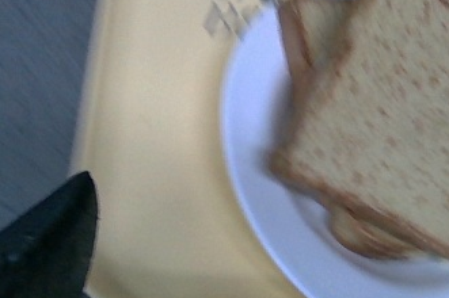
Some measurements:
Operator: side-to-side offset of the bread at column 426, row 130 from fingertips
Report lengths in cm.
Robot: Right by 6.0 cm
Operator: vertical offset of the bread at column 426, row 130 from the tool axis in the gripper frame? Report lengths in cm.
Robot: Down by 6.7 cm
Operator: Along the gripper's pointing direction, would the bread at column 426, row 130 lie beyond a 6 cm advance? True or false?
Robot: True
